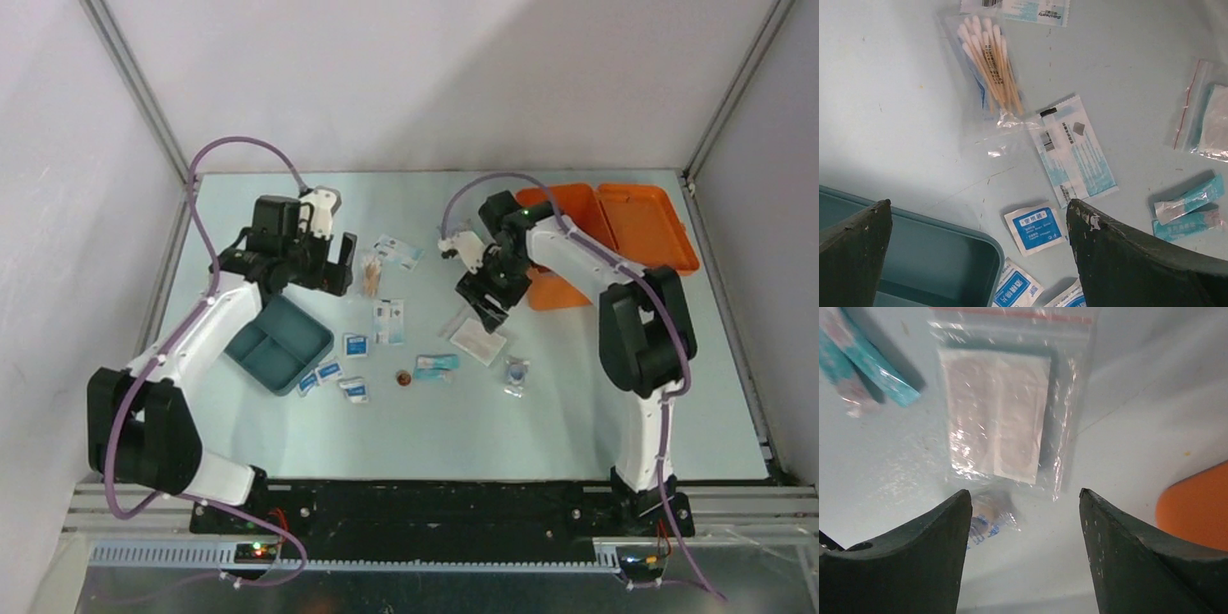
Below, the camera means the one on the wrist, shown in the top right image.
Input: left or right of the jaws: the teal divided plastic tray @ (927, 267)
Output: Looks like left.
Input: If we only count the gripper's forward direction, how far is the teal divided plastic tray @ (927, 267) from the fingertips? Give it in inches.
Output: Looks like 1.4 inches.
